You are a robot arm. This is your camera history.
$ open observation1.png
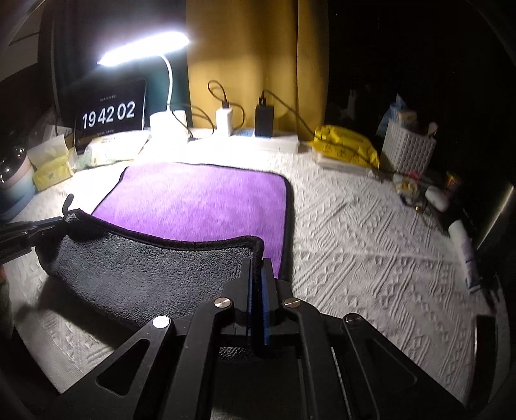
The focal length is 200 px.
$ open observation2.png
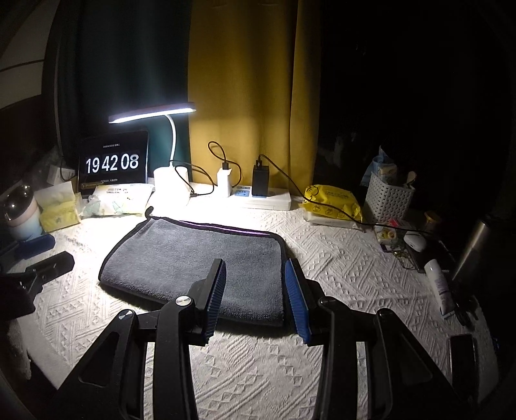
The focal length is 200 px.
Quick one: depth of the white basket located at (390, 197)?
approximately 37.4 centimetres
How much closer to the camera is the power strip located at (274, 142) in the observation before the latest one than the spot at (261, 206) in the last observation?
7.5 centimetres
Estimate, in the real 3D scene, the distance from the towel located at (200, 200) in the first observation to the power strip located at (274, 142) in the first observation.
approximately 21.6 centimetres
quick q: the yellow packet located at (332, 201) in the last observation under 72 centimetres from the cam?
yes
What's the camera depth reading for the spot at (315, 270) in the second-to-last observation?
approximately 19.5 centimetres
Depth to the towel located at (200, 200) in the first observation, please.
approximately 26.7 centimetres
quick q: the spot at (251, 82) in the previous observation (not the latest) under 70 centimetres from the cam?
yes
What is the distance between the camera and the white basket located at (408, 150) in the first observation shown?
approximately 29.6 centimetres
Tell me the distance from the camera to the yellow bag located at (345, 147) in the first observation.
approximately 31.7 centimetres
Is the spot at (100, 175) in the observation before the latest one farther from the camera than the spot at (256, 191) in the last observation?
no
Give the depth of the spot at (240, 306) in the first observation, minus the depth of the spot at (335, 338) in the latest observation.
2.2 centimetres
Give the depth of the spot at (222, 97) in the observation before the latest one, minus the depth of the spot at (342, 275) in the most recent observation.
11.0 centimetres
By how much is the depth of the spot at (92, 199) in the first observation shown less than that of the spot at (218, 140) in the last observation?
20.9 centimetres
